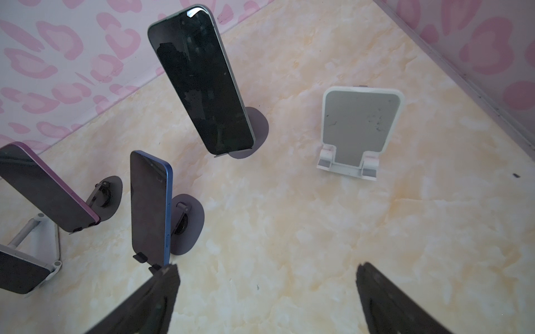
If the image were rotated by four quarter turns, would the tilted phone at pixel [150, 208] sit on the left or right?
left

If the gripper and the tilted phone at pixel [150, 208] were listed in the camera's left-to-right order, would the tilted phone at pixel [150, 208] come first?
yes

